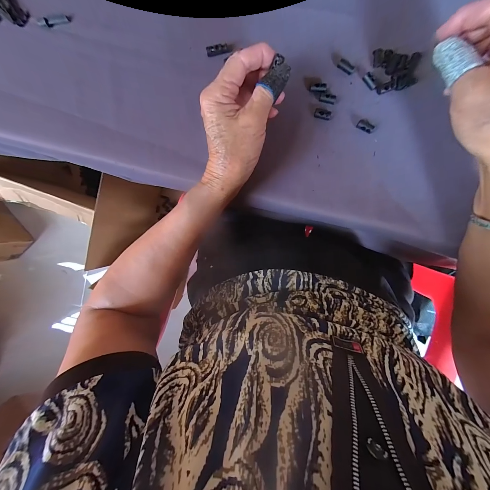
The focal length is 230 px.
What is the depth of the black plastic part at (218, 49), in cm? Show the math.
Edge pixels: (206, 51), (234, 47)
Real size ≈ 3.3 cm
Size in the image = √((234 - 206)² + (51 - 47)²) = 28 px
Depth = focal length × real size / size in the image = 230 × 3.3 / 28 = 27.1 cm
